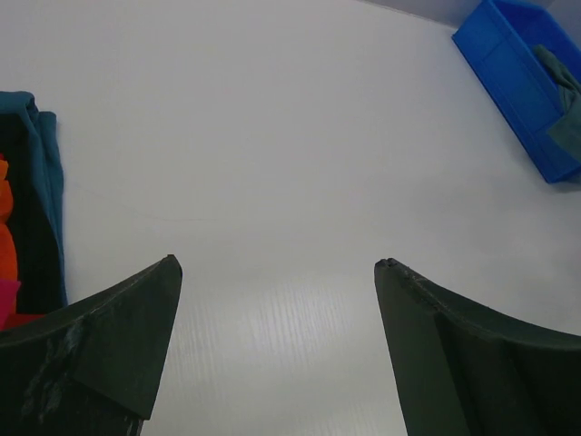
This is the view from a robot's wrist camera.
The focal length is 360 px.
Between the spot at pixel x=163, y=34 and the spot at pixel x=77, y=117, the one lying at greater depth is the spot at pixel x=163, y=34.
The spot at pixel x=3, y=206 is at a depth of 0.22 m.
Seen from the camera, of the spot at pixel x=57, y=41 and the spot at pixel x=475, y=210 the further one is the spot at pixel x=475, y=210.
In this image, the depth of the spot at pixel x=435, y=168 is roughly 0.47 m.
The camera is separated from the spot at pixel x=279, y=378 by 0.28 m.
